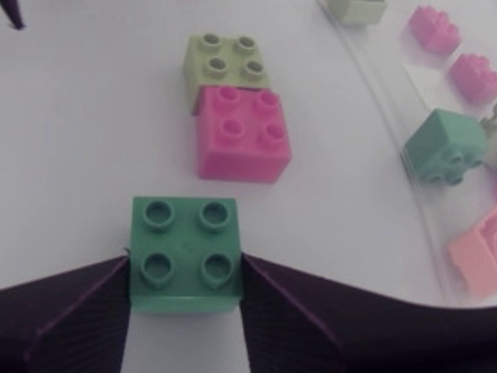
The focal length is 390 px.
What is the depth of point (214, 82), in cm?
15.2
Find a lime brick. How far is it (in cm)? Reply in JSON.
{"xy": [224, 60], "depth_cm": 15.6}
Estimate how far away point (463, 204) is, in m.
0.166
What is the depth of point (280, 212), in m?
0.146
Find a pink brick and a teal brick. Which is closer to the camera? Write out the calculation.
Pink brick: at (241, 133), depth ≈ 13.5 cm
Teal brick: at (187, 241), depth ≈ 10.6 cm
Depths: 10.6 < 13.5
Answer: teal brick
